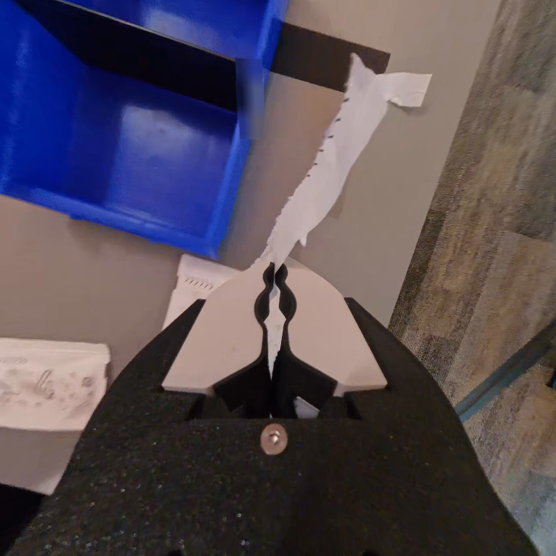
depth from camera for the point at (197, 62)
Round it. Answer in a sentence. The point at (197, 62) sits about 0.19 m away.
The point at (125, 32) vs the point at (214, 153): is the first one nearer the camera? True or false? True.
The point at (222, 369) is how far from the point at (2, 477)? Round it. Answer in a sentence. That's roughly 0.48 m.
Where along the depth axis is the point at (298, 279), counting from the camera? Round it. Tell me briefly. Estimated at 0.11 m.
how far away is the point at (222, 369) from the camera in this shot
Round it. Answer in a sentence. It's 0.07 m away.
